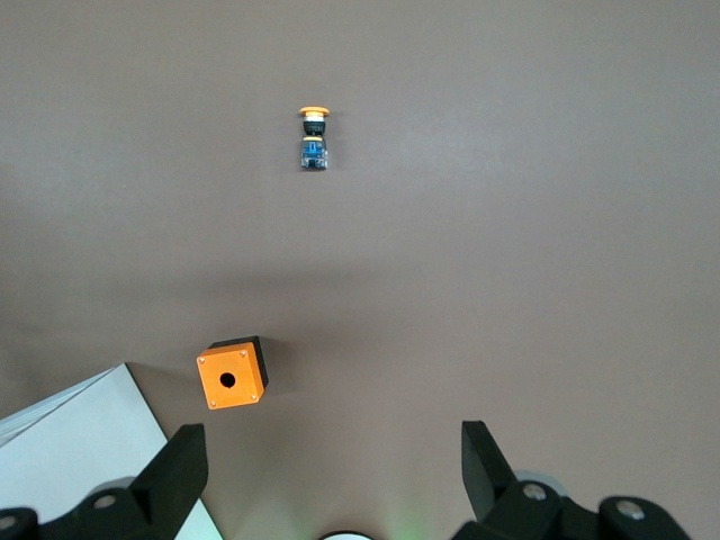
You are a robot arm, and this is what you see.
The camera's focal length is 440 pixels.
camera depth of the spot at (533, 406): 66 cm
the spot at (218, 234) depth estimate: 62 cm
the spot at (657, 219) distance to camera: 60 cm
the spot at (306, 272) depth (from camera): 63 cm
the spot at (234, 254) distance from the spot at (218, 234): 4 cm
Distance (the spot at (548, 316), the spot at (306, 272)): 36 cm
